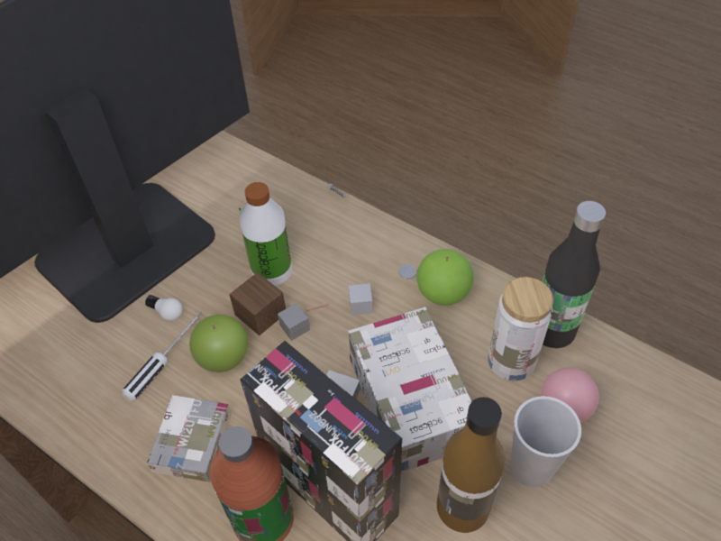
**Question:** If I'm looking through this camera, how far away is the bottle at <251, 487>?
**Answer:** 0.71 metres

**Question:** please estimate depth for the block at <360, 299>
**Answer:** 1.00 metres

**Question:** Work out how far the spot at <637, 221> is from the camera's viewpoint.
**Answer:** 2.06 metres

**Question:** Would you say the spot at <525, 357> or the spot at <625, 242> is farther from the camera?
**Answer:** the spot at <625, 242>

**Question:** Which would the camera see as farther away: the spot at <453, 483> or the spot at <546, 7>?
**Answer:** the spot at <546, 7>

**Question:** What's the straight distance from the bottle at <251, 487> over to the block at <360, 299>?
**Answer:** 0.34 metres

